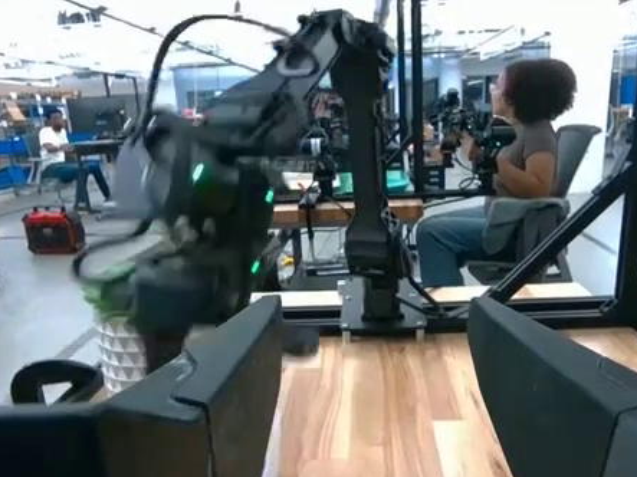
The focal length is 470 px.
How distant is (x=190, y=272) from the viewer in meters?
0.36

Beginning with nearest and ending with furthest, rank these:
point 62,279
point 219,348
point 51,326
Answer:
1. point 219,348
2. point 51,326
3. point 62,279

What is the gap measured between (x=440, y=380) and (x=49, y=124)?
5.57 metres

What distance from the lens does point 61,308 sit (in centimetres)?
315.8

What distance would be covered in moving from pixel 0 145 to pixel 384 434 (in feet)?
18.50

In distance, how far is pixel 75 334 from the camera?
9.047 feet

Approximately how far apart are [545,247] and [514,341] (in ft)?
2.05

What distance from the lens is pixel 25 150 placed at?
5.04 metres

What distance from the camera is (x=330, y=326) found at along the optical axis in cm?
69.3

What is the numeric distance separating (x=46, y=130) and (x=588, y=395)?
5.86 metres

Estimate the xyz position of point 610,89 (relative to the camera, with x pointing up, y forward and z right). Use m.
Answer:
(1.463, 4.379, 2.867)

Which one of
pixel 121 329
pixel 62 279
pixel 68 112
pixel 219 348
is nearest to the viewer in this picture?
pixel 219 348

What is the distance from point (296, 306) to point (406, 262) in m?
0.20

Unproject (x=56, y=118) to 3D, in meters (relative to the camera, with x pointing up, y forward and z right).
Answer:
(1.279, 5.095, -2.781)

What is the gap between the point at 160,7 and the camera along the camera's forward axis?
4.91 m

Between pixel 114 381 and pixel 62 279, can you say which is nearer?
pixel 114 381

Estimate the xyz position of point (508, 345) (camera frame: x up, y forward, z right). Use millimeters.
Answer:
(-20, 85, 35)

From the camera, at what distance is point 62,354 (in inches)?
99.91

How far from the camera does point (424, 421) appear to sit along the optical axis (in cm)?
48.4

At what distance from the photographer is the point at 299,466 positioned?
43.9 cm

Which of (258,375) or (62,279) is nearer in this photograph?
(258,375)

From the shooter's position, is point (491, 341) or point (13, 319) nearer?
point (491, 341)

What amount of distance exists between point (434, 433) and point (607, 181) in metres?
0.41
